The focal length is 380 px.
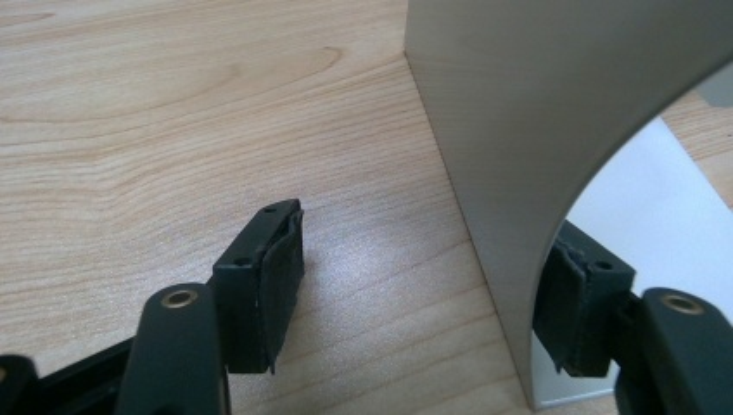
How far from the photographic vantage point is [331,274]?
0.352 ft

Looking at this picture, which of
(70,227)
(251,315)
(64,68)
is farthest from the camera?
(64,68)

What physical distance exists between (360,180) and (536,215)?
0.07m

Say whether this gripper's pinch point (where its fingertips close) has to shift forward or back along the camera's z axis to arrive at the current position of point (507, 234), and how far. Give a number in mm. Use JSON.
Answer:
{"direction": "back", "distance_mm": 37}

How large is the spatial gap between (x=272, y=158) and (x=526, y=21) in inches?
3.50

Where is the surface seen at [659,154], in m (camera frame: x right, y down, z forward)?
(0.103, -0.019, 0.131)

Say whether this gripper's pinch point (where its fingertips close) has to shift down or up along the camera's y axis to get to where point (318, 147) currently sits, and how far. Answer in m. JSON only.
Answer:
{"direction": "up", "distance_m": 0.028}

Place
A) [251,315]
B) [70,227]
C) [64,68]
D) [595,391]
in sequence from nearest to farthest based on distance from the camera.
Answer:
1. [251,315]
2. [595,391]
3. [70,227]
4. [64,68]

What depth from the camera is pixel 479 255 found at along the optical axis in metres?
0.11

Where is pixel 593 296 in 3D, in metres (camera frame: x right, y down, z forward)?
(0.040, 0.016, 0.066)

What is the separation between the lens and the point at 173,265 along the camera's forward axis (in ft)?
0.35

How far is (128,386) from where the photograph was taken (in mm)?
48

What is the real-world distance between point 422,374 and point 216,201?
0.260 feet

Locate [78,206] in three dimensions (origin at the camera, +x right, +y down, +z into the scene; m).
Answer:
(-0.090, 0.000, 0.117)

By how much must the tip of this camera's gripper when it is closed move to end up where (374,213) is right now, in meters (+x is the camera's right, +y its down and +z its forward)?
(-0.007, -0.006, 0.004)

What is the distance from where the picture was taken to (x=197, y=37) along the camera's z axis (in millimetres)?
159

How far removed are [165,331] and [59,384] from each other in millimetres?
18

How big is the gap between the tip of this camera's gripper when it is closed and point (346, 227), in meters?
0.02

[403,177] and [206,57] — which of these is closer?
[403,177]

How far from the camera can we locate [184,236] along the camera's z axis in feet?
0.37

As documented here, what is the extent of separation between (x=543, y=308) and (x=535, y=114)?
4.0 centimetres

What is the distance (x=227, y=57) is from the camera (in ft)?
0.50

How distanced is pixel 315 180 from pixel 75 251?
2.89 inches

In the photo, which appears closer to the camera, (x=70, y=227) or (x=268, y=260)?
(x=268, y=260)

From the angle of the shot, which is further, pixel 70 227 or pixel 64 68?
pixel 64 68

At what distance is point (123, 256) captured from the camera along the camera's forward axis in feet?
0.36

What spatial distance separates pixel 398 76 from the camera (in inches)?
5.85
